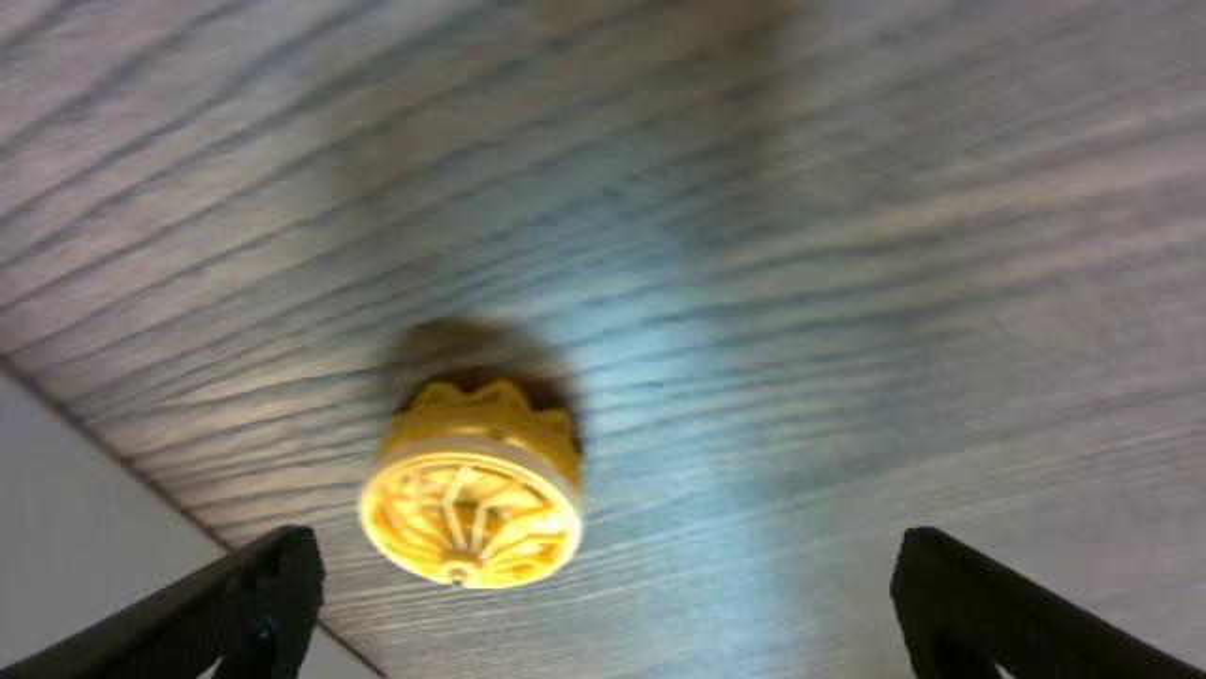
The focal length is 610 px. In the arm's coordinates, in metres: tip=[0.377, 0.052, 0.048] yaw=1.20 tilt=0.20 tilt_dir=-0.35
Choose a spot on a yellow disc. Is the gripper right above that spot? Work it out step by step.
Yellow disc: at (472, 498)
Spot straight below the gripper: (597, 348)
Gap right in the picture ≈ -0.027 m
Gap up in the picture ≈ -0.022 m
Picture right, in the arm's axes = (cos(yaw), sin(yaw)) = (cos(1.20), sin(1.20)) = (0.362, 0.932)
Picture up, in the arm's axes = (-sin(yaw), cos(yaw)) = (-0.932, 0.362)
Move = gap right · picture right + gap up · picture up = -0.027 · (0.362, 0.932) + (-0.022) · (-0.932, 0.362) = (0.011, -0.033) m
New position = tip + move = (0.377, 0.052) + (0.011, -0.033) = (0.388, 0.019) m
Distance to move = √(0.011² + (-0.033)²) = 0.035 m
Lined up (within 0.02 m)? 0.035 ≥ 0.02, so no
